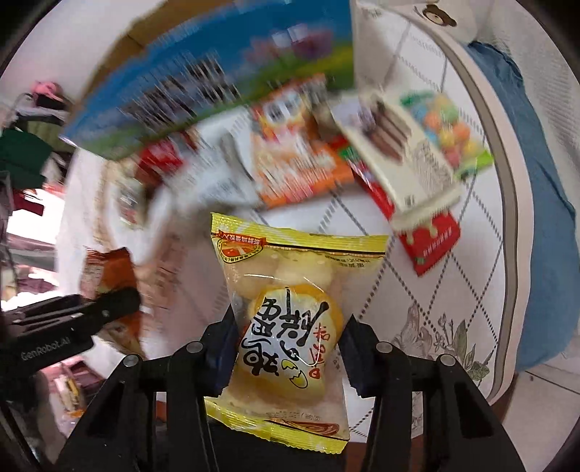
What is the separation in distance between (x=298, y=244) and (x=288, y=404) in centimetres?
7.0

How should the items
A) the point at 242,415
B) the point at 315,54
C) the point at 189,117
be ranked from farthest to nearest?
the point at 189,117
the point at 315,54
the point at 242,415

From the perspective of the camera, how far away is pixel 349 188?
0.502 ft

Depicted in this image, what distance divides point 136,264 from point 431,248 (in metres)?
0.26

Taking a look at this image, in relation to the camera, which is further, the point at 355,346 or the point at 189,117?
the point at 189,117

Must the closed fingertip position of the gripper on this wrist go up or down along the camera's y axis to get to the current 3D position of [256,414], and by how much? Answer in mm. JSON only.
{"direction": "down", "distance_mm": 36}

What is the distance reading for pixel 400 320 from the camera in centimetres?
13.3

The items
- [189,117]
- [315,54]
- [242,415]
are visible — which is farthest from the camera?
[189,117]

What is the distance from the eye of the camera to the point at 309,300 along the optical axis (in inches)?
3.32

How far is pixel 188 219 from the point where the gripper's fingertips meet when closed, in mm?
114

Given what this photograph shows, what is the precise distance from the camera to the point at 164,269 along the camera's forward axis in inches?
7.13

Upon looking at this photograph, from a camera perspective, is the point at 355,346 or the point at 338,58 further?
the point at 338,58

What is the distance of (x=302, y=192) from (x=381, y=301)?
92mm

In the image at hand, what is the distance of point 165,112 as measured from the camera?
15.8 cm

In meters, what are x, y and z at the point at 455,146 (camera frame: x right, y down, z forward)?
(0.123, -0.072, 0.120)

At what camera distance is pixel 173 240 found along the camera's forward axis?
0.18 meters

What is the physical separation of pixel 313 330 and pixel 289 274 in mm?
24

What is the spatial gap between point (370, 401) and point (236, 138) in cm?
23.3

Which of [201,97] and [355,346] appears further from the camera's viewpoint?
[201,97]

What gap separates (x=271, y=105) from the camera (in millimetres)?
163

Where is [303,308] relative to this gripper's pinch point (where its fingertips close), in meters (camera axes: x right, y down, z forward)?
(0.004, -0.012, -0.046)

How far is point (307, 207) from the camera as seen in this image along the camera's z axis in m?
0.16

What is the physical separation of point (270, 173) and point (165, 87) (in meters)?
0.12

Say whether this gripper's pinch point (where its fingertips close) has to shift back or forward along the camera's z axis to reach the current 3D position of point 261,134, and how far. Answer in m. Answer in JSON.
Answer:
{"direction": "forward", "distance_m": 0.034}

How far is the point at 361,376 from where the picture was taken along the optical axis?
0.220ft

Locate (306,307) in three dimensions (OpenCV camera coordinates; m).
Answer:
(0.007, 0.024, 0.083)

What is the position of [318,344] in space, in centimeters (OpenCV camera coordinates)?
(1.2, 3.8, 8.1)
